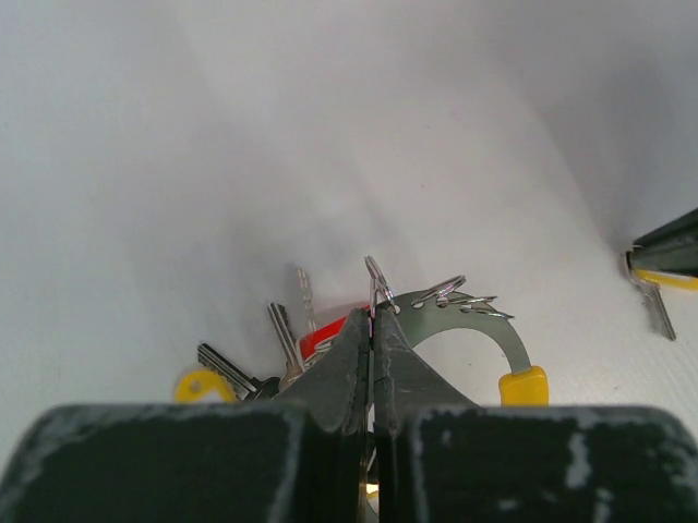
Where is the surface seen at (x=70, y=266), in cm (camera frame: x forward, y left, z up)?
(21.8, 12.5, -0.2)

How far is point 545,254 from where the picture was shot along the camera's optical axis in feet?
0.80

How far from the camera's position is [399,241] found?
0.778 feet

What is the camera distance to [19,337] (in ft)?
0.69

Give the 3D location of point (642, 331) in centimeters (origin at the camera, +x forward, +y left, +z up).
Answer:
(24.2, -15.9, -3.8)

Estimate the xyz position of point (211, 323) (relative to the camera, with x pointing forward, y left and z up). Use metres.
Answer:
(0.220, 0.063, -0.028)

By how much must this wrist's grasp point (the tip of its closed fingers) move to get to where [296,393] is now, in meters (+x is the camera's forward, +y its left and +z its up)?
(-0.066, 0.017, -0.005)

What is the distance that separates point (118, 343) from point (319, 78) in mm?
162

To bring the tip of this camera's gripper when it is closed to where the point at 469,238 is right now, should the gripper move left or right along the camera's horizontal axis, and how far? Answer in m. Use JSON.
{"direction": "right", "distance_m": 0.055}

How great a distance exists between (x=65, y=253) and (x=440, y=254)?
0.574ft

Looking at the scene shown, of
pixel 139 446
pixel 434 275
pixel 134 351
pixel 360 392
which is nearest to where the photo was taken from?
pixel 139 446

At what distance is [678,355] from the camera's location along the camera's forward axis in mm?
242

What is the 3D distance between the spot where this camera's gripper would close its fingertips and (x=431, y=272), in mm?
94

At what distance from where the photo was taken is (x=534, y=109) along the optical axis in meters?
0.26

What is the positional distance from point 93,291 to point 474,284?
0.590 ft

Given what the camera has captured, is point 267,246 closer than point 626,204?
Yes

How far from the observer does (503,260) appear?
241mm

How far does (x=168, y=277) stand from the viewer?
22.2 cm

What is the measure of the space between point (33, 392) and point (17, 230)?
7.2 centimetres

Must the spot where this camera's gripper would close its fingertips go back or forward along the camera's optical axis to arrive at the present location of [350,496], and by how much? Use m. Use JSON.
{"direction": "back", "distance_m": 0.091}

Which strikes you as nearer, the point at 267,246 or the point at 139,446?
the point at 139,446

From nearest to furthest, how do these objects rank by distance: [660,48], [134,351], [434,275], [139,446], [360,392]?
[139,446] → [360,392] → [134,351] → [434,275] → [660,48]

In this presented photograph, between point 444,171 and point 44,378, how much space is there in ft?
0.69

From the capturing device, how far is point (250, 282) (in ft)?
0.74

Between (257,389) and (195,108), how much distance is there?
14.0cm

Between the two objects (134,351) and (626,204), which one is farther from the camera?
(626,204)

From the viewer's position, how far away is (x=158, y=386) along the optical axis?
213mm
